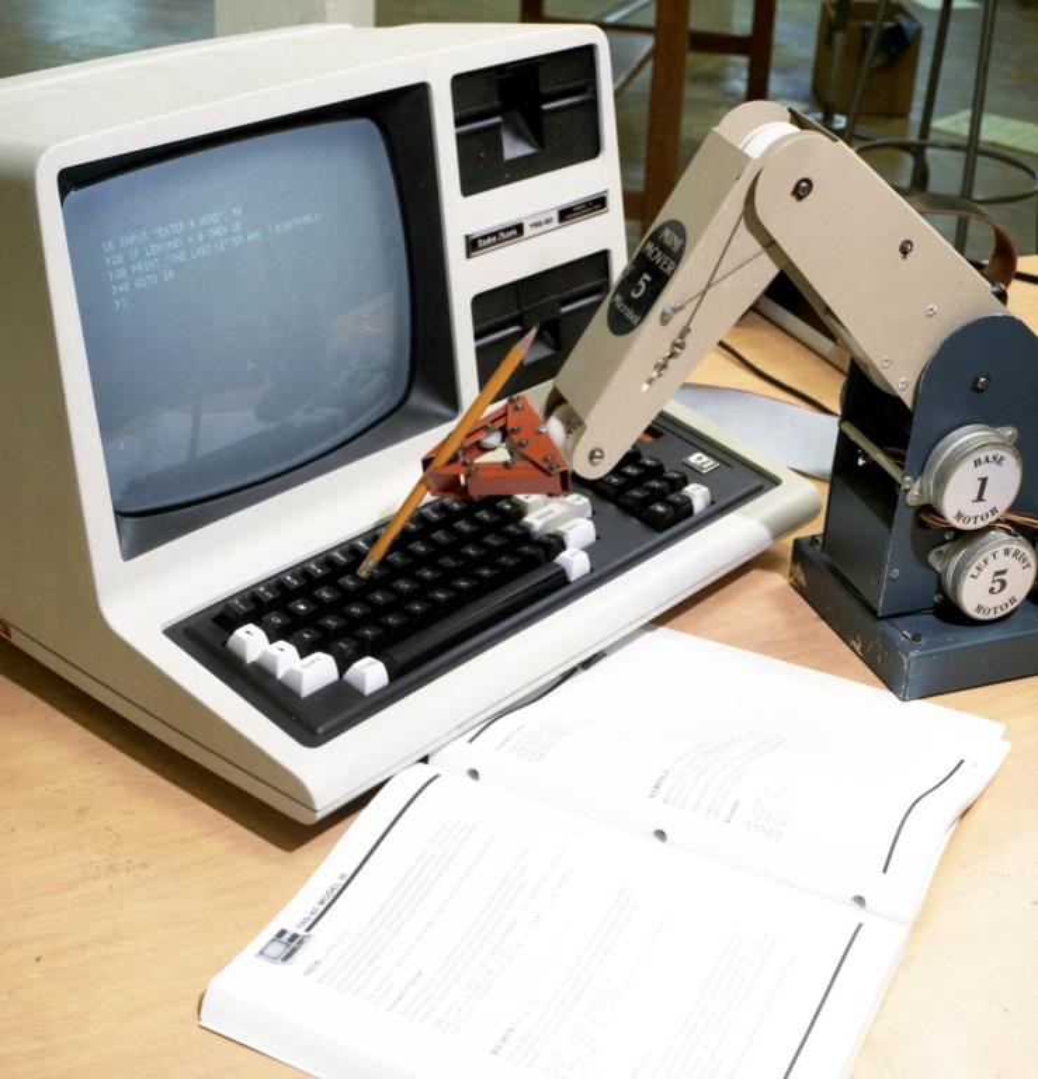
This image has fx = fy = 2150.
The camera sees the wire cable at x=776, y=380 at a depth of 1.43 metres.
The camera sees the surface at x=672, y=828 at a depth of 0.99 metres.
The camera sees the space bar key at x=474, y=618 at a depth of 1.05 metres.
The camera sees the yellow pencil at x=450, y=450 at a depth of 1.03 metres.
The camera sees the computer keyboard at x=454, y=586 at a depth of 1.06 metres.
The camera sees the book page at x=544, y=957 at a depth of 0.92 metres.
